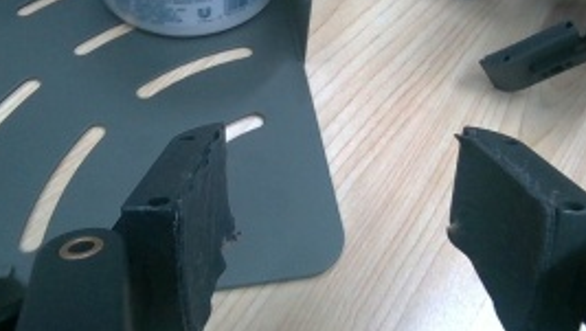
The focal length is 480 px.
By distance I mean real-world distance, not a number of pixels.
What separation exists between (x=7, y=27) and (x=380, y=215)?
0.19m

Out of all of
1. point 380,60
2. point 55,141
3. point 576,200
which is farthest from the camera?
point 380,60

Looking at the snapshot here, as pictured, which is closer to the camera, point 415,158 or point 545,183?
point 545,183

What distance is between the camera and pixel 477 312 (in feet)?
0.56

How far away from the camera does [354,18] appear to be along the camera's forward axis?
0.804 feet

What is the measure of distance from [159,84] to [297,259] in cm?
10.0

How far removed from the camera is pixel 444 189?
195 millimetres

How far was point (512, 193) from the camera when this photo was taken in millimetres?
81

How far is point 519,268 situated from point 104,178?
6.01 inches

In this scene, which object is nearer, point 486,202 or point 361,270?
point 486,202

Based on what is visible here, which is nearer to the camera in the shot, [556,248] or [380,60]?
[556,248]

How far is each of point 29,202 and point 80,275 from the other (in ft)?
0.43

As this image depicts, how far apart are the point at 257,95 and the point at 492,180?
0.14 m

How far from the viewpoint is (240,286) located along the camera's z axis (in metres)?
0.17

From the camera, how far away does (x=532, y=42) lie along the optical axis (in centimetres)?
20.2

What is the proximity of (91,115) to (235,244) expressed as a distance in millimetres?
85

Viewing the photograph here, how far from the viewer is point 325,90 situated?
21.8 centimetres

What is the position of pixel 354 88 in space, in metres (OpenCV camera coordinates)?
(0.029, -0.036, 0.220)

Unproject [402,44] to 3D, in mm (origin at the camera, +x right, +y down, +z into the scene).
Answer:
(55, -61, 238)

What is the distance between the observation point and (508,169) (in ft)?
0.27

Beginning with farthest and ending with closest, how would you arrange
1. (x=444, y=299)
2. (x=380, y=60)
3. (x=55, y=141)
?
(x=380, y=60) > (x=55, y=141) > (x=444, y=299)

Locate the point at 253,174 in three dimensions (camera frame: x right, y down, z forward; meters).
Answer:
(-0.016, 0.003, 0.190)

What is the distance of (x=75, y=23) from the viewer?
226mm
